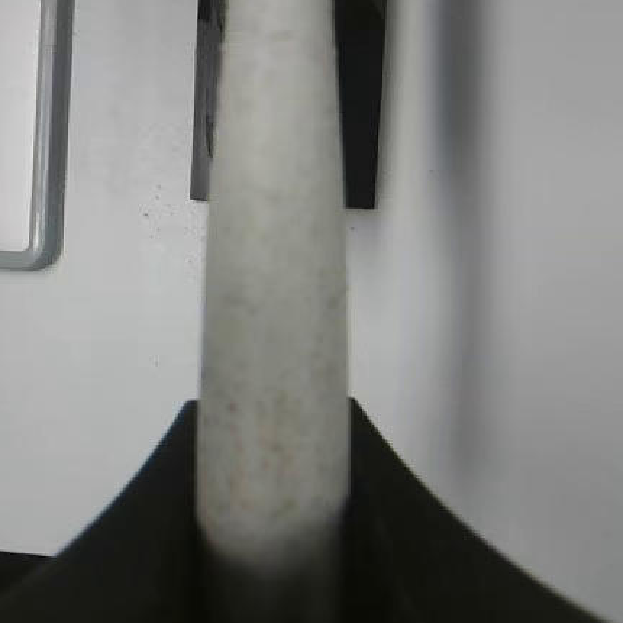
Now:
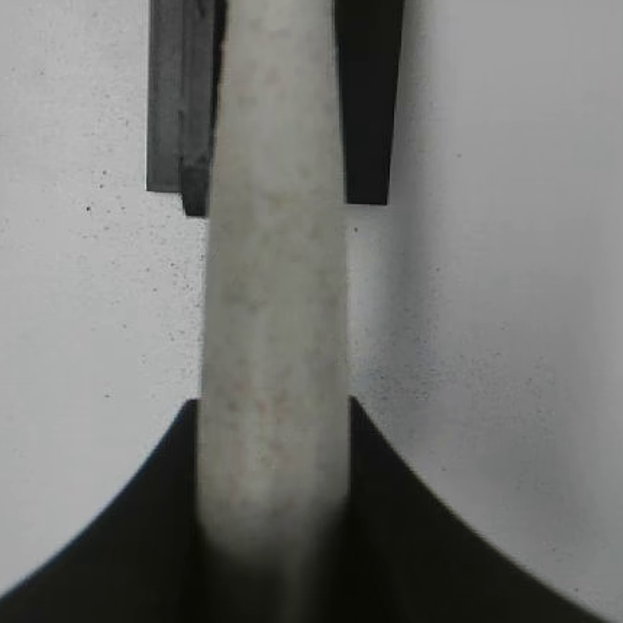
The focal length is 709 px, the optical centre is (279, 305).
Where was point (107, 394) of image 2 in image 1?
[155, 363]
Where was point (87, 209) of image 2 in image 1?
[145, 215]
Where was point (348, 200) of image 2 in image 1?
[347, 202]
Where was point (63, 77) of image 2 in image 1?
[131, 116]
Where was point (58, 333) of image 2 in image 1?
[119, 313]
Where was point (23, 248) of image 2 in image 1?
[95, 245]
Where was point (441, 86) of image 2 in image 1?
[418, 117]
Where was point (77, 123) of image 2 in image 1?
[140, 150]
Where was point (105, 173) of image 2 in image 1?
[159, 186]
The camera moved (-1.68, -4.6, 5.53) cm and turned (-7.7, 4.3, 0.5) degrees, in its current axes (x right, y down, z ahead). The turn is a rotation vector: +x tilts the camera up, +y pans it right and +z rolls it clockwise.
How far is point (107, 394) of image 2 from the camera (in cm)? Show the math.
Same point in image 1: (155, 363)
Lens distortion: small
Corrected for the turn = (155, 363) rotated by (7.7, -4.3, -0.5) degrees = (100, 269)
Disparity in y = 269 - 394 = -125 px
Pixels from centre = 269 - 305 = -36 px
Depth = (focal length * move down - pixels from centre * move ahead) / disparity = (709 * (-4.6) - (-36) * 5.53) / (-125) = (-3261.4 - (-199.08)) / (-125) = -3062.32 / (-125) = 24.5 cm
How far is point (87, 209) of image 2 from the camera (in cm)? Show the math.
Same point in image 1: (145, 215)
Lens distortion: small
Corrected for the turn = (145, 215) rotated by (7.7, -4.3, -0.5) degrees = (83, 115)
Disparity in y = 115 - 209 = -94 px
Pixels from centre = 115 - 305 = -190 px
Depth = (focal length * move down - pixels from centre * move ahead) / disparity = (709 * (-4.6) - (-190) * 5.53) / (-94) = (-3261.4 - (-1050.7)) / (-94) = -2210.7 / (-94) = 23.5 cm
